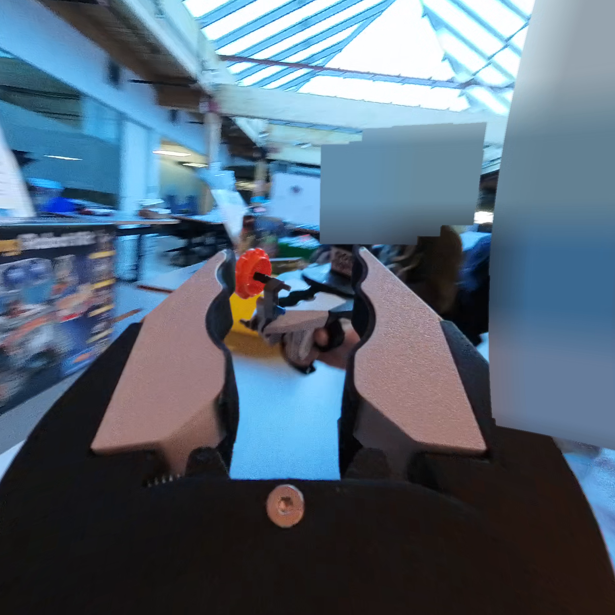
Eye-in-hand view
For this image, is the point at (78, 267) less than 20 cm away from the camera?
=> No
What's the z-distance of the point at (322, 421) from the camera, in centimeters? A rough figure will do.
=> 47
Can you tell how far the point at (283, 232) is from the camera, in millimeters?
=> 1691
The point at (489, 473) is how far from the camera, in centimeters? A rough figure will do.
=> 6
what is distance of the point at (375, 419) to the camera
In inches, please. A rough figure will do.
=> 3
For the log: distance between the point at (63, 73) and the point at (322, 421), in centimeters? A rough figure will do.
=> 620
